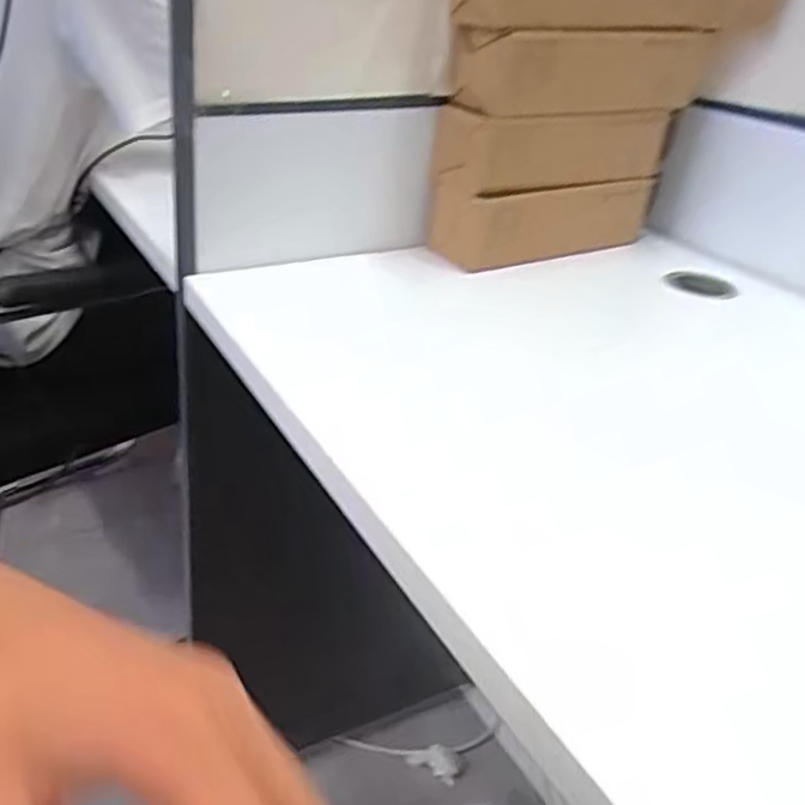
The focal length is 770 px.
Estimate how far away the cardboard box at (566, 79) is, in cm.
67.0
